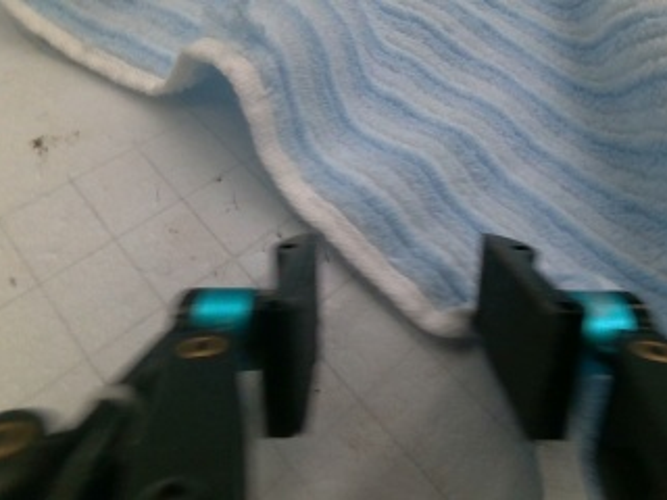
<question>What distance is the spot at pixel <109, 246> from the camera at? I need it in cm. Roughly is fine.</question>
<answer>I'd estimate 12 centimetres.</answer>
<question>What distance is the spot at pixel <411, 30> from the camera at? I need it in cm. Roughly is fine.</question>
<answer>I'd estimate 15 centimetres.</answer>
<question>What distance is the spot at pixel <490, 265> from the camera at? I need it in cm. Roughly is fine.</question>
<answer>I'd estimate 9 centimetres.</answer>
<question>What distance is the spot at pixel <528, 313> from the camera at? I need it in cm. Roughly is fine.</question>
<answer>I'd estimate 7 centimetres.</answer>
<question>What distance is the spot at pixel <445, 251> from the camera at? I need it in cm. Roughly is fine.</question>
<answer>I'd estimate 11 centimetres.</answer>
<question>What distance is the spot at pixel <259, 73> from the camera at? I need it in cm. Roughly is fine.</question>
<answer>I'd estimate 13 centimetres.</answer>
